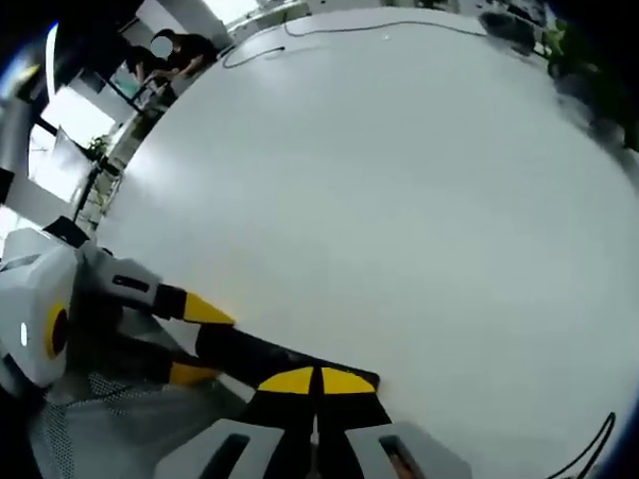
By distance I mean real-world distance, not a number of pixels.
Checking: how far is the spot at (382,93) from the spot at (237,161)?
Looks like 7.6in.

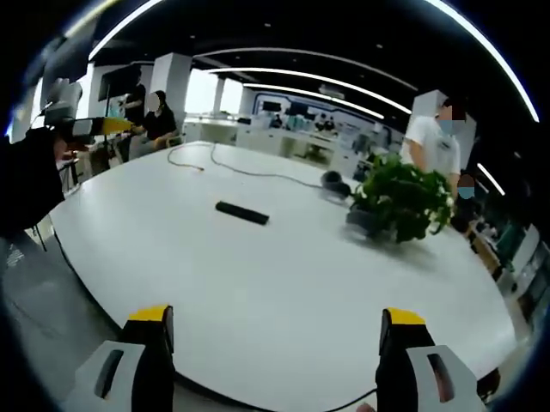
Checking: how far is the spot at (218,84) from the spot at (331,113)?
Looks like 128.7in.

